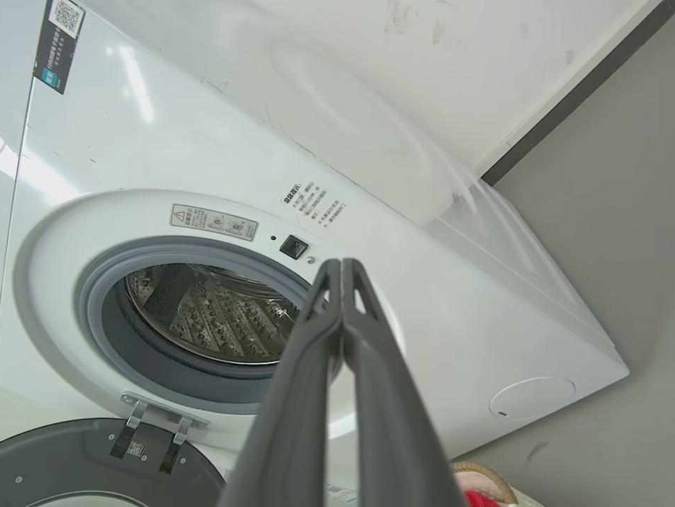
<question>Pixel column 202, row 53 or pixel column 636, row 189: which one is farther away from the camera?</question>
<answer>pixel column 636, row 189</answer>
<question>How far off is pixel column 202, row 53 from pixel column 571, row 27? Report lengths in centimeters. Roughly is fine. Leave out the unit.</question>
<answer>80</answer>
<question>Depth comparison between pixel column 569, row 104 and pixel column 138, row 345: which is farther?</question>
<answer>pixel column 569, row 104</answer>
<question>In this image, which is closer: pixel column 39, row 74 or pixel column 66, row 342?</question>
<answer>pixel column 39, row 74</answer>
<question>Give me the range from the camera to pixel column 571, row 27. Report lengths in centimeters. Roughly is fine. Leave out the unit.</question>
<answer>70</answer>
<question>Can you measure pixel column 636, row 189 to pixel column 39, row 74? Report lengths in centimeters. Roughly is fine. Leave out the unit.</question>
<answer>81</answer>
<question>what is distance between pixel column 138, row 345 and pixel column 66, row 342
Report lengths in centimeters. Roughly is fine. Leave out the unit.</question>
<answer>9</answer>
